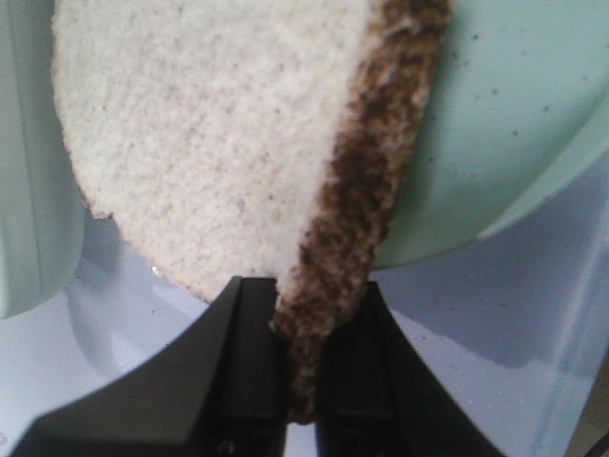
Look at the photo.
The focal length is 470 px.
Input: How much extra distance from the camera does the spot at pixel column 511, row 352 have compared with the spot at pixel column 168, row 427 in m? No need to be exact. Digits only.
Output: 0.07
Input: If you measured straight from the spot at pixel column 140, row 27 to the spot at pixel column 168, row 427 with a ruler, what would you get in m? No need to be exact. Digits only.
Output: 0.11
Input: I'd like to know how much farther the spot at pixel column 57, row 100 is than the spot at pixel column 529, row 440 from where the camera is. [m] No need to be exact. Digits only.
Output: 0.04
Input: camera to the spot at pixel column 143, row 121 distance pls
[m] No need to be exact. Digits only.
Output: 0.14
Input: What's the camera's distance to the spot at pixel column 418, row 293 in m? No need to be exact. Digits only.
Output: 0.14
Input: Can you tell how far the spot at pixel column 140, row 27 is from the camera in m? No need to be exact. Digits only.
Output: 0.13
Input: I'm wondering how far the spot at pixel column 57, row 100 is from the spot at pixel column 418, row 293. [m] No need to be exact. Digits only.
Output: 0.15
